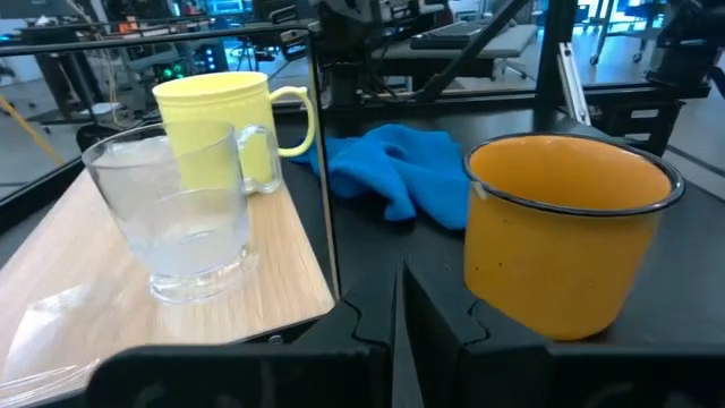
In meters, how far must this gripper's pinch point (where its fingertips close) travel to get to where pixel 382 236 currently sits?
0.226

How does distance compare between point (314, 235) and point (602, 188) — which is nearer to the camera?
point (602, 188)

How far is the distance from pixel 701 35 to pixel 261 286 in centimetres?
84.4

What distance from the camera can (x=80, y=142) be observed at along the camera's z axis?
24.23 inches

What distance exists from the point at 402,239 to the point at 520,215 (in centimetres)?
14.7

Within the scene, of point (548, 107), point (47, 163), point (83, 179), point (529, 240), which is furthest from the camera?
point (47, 163)

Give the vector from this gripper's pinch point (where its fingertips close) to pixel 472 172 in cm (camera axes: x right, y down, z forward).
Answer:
(5.3, -3.9, 10.7)

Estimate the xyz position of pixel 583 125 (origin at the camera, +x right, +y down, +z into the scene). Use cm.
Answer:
(32.7, -12.3, 54.4)

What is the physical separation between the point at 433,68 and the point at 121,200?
87.1 cm

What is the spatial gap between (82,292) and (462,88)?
78.2cm

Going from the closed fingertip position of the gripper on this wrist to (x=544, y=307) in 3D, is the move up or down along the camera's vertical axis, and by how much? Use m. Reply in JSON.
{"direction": "down", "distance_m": 0.039}

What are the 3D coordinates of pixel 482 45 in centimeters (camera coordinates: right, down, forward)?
(20.4, -28.2, 63.7)

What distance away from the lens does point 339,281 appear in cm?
28.5

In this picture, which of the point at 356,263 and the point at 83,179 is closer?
the point at 356,263

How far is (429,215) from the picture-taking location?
35.8 centimetres

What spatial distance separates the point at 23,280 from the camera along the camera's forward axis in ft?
0.788

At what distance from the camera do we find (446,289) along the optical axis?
0.259 feet

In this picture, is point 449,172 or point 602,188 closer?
point 602,188

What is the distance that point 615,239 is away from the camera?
7.12 inches

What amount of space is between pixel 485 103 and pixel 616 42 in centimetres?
423.8

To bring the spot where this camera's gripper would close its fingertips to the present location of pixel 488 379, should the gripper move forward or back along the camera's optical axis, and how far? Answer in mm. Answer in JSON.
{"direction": "back", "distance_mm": 60}

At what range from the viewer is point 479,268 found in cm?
23.5

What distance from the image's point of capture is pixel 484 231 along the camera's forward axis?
21.8 cm

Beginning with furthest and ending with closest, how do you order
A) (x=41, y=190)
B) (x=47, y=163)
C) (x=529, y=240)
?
(x=47, y=163) → (x=41, y=190) → (x=529, y=240)

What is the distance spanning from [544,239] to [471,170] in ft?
0.186

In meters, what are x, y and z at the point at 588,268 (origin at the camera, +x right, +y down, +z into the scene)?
(0.117, 0.032, 0.191)

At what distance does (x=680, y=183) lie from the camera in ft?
0.613
